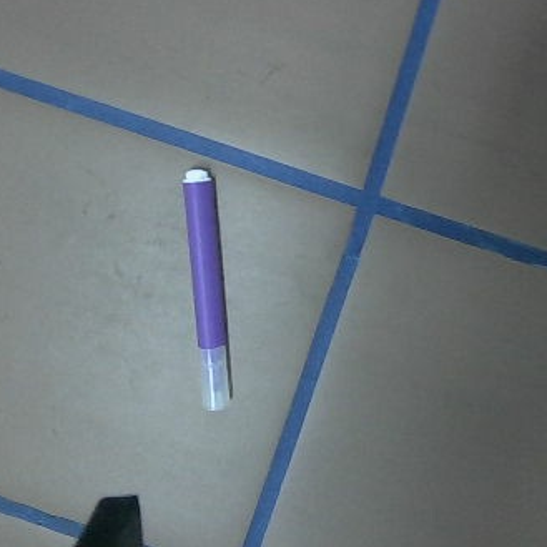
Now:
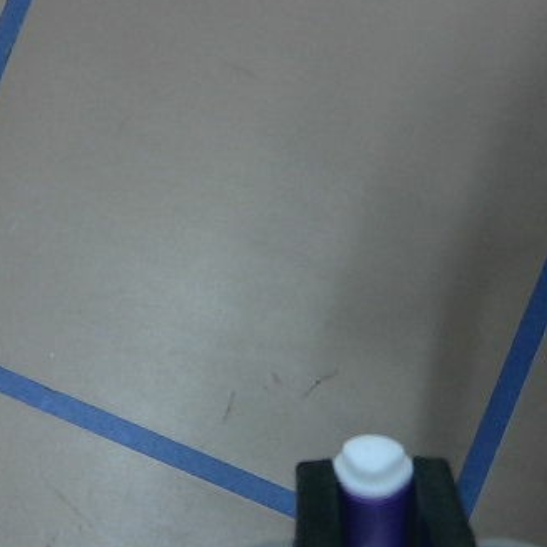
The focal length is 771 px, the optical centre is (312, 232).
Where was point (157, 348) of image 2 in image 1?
[150, 56]
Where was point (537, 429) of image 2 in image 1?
[433, 94]
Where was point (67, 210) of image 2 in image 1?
out of view
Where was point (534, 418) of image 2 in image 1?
[430, 85]
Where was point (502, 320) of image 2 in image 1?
[403, 13]
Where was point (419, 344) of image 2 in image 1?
[343, 37]
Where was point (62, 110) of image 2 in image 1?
out of view
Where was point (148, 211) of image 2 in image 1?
out of view
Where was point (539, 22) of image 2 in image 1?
out of view
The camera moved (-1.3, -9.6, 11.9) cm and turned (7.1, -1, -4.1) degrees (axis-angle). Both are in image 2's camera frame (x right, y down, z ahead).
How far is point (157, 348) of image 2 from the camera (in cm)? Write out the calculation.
Same point in image 1: (150, 56)
Lens distortion: small
With the camera's turn undone = (150, 56) rotated by (-7.1, 1, 4.1) degrees = (177, 144)
Shift in y = 144 - 348 = -204 px
Pixels from centre = 144 - 232 = -88 px
Depth = (focal length × move down - pixels from centre × move ahead) / shift = (771 × (-9.6) - (-88) × 11.9) / (-204) = (-7401.6 - (-1047.2)) / (-204) = -6354.4 / (-204) = 31.1 cm
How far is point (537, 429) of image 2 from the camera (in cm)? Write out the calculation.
Same point in image 1: (433, 94)
Lens distortion: small
With the camera's turn undone = (433, 94) rotated by (-7.1, 1, 4.1) degrees = (451, 200)
Shift in y = 200 - 429 = -229 px
Pixels from centre = 200 - 232 = -32 px
Depth = (focal length × move down - pixels from centre × move ahead) / shift = (771 × (-9.6) - (-32) × 11.9) / (-229) = (-7401.6 - (-380.8)) / (-229) = -7020.8 / (-229) = 30.7 cm
